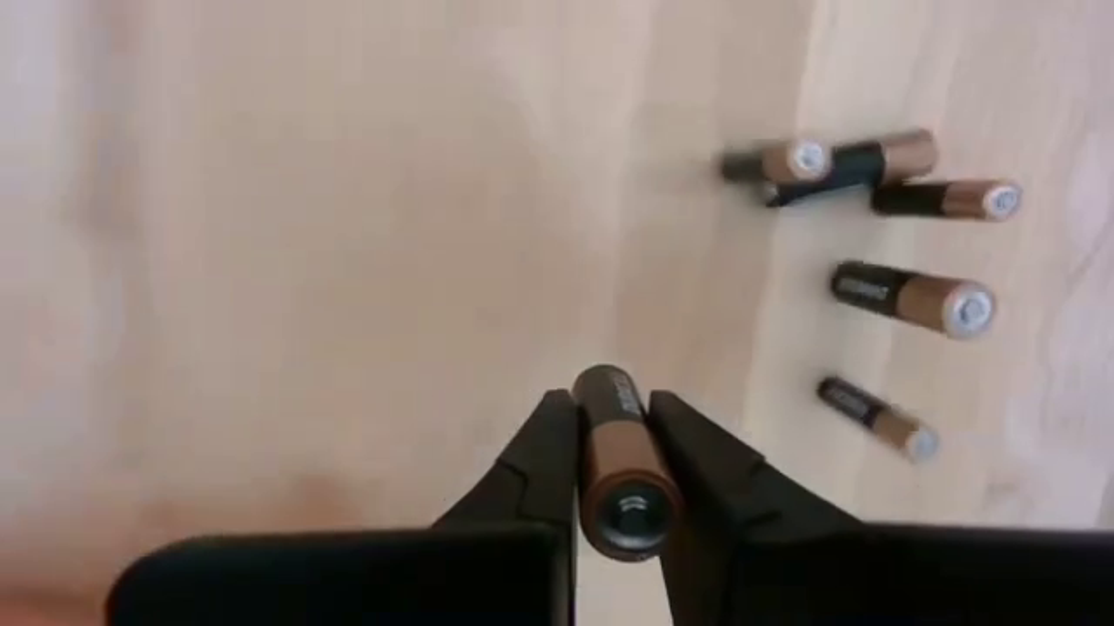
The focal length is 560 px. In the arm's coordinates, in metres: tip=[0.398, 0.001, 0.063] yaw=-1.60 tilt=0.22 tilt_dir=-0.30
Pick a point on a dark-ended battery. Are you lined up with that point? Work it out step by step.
Dark-ended battery: pixel (629, 487)
Going straight down, the gripper lands at: (584, 350)
Error right in the picture ≈ -0.004 m
Error up in the picture ≈ 0.001 m
Picture right, in the arm's axes = (cos(yaw), sin(yaw)) = (cos(-1.60), sin(-1.60)) = (-0.029, -1.000)
Picture up, in the arm's axes = (-sin(yaw), cos(yaw)) = (1.000, -0.029)
Move = error right × picture right + error up × picture up = -0.004 × (-0.029, -1.000) + 0.001 × (1.000, -0.029) = (0.001, 0.004) m
Target = tip + move = (0.398, 0.001) + (0.001, 0.004) = (0.399, 0.005) m
Length of the move = √(0.001² + 0.004²) = 0.004 m
Lined up (within 0.02 m)? 0.004 < 0.02, so yes
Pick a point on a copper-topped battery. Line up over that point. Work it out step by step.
Copper-topped battery: pixel (984, 200)
Going straight down, the gripper lands at: (584, 350)
Error right in the picture ≈ 0.089 m
Error up in the picture ≈ 0.043 m
Picture right, in the arm's axes = (cos(yaw), sin(yaw)) = (cos(-1.60), sin(-1.60)) = (-0.029, -1.000)
Picture up, in the arm's axes = (-sin(yaw), cos(yaw)) = (1.000, -0.029)
Move = error right × picture right + error up × picture up = 0.089 × (-0.029, -1.000) + 0.043 × (1.000, -0.029) = (0.040, -0.090) m
Target = tip + move = (0.398, 0.001) + (0.040, -0.090) = (0.438, -0.089) m
Length of the move = √(0.040² + (-0.090)²) = 0.098 m
Lined up before moving (within 0.02 m)? 0.098 ≥ 0.02, so no
